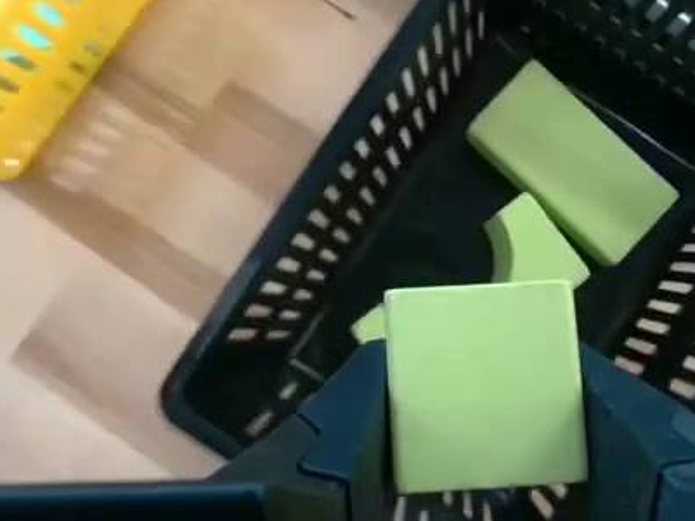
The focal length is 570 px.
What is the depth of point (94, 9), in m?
0.156
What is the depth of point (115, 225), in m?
0.180
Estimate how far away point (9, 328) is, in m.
0.177
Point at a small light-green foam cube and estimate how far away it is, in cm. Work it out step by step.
Pixel: (486, 404)
Edge pixels: (479, 287), (491, 487)
Size in the image = √((491 - 479)² + (487 - 287)²) = 200 px
Real size ≈ 3.0 cm
Distance from the camera = focal length · real size / size in the image = 570 · 3.0 / 200 = 8.6 cm
